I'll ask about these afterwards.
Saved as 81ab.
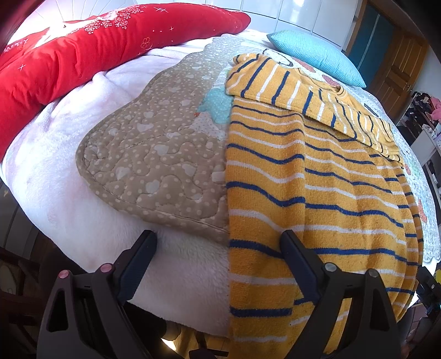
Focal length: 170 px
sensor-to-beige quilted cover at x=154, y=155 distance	13.5 centimetres
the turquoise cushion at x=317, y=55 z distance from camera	41.0 centimetres
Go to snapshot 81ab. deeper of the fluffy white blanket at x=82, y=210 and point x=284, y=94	point x=284, y=94
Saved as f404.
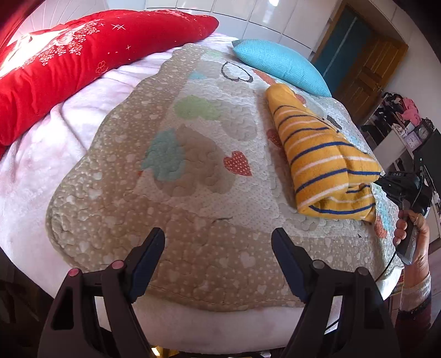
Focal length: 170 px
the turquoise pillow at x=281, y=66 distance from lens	48.1 centimetres
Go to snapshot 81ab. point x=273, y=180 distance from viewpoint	13.2 centimetres
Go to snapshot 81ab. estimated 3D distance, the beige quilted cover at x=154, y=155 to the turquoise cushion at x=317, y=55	67.7 centimetres
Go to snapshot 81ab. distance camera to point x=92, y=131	13.6 centimetres
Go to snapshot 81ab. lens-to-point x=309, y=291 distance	6.1 centimetres
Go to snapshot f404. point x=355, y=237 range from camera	22.5 centimetres
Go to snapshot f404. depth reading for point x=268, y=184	23.5 centimetres
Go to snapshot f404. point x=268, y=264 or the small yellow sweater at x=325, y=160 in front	point x=268, y=264
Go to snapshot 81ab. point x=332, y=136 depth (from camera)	19.0 centimetres
